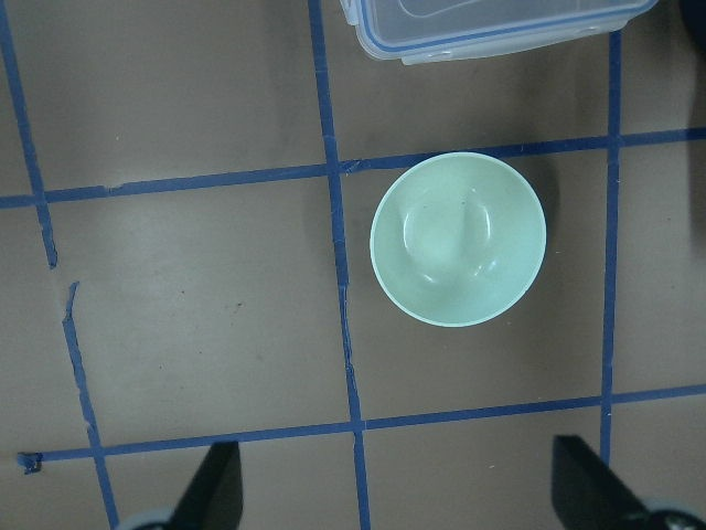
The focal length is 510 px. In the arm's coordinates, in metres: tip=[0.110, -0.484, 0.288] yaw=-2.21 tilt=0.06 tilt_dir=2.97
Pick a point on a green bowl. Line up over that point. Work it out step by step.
Green bowl: at (459, 231)
Where the gripper would land: (359, 274)
Error right in the picture ≈ 0.088 m
Error up in the picture ≈ 0.036 m
Picture right, in the arm's axes = (cos(yaw), sin(yaw)) = (cos(-2.21), sin(-2.21)) = (-0.597, -0.803)
Picture up, in the arm's axes = (-sin(yaw), cos(yaw)) = (0.803, -0.597)
Move = error right * picture right + error up * picture up = 0.088 * (-0.597, -0.803) + 0.036 * (0.803, -0.597) = (-0.024, -0.092) m
Target = tip + move = (0.110, -0.484) + (-0.024, -0.092) = (0.086, -0.576) m
Distance to move = sqrt((-0.024)^2 + (-0.092)^2) = 0.095 m
Lined up to begin with (within 0.02 m)? 0.095 >= 0.02, so no
